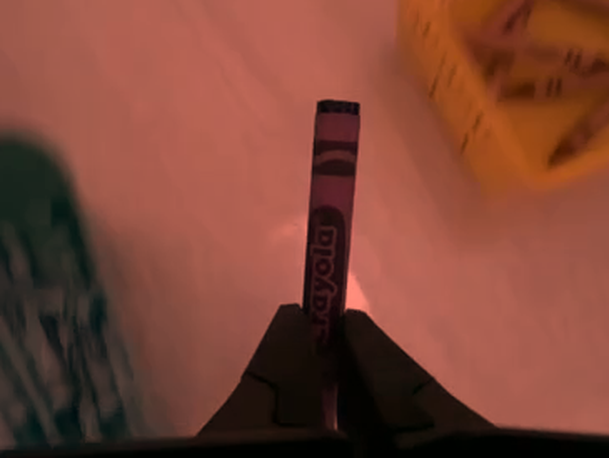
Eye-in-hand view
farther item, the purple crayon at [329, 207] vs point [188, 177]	point [188, 177]
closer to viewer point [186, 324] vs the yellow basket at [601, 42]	point [186, 324]
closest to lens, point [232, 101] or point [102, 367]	point [102, 367]
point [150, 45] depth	26.6 cm
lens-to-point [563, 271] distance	24.5 cm
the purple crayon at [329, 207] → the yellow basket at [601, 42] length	24.4 cm
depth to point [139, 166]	24.7 cm
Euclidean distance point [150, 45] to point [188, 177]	7.4 cm
